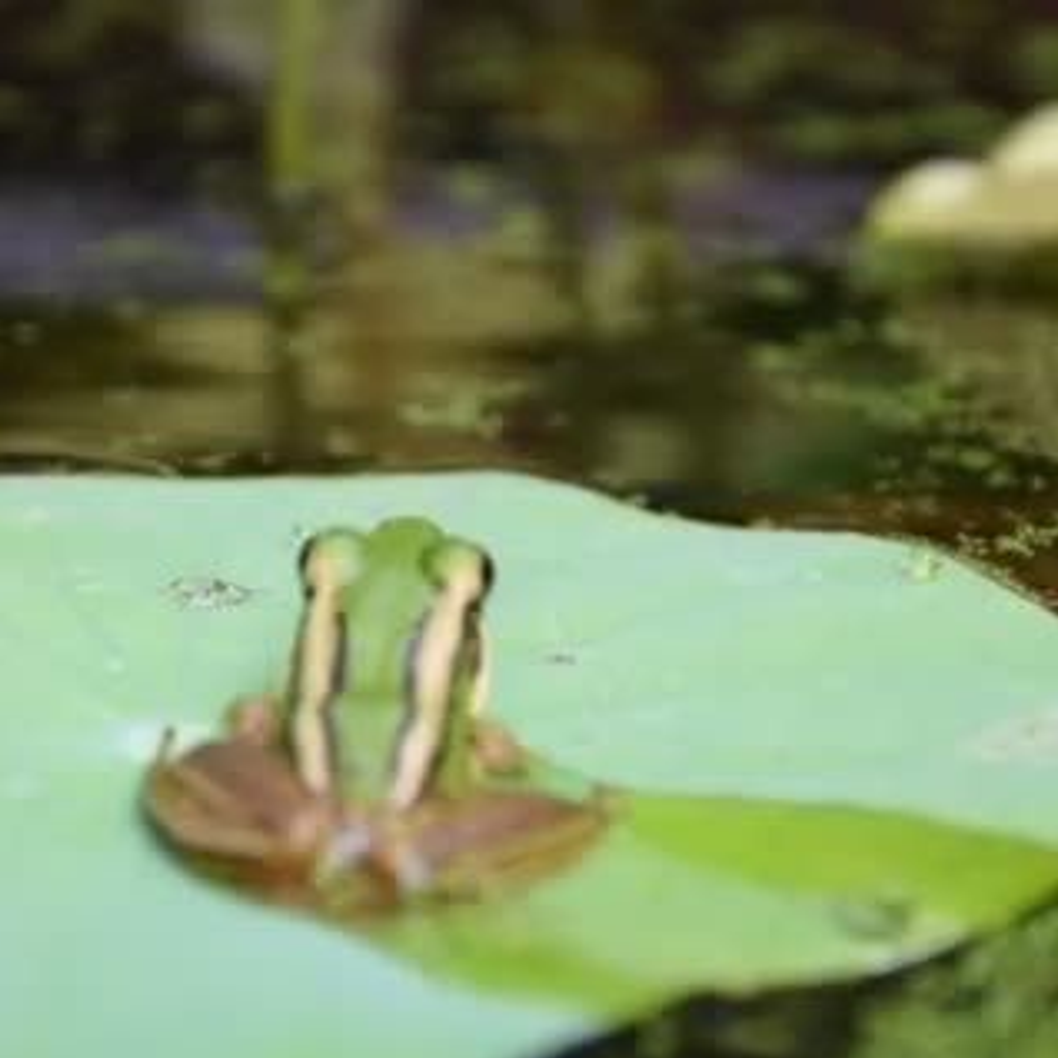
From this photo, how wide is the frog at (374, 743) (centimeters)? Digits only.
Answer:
3.6
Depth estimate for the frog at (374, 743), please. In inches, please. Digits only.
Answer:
14.2
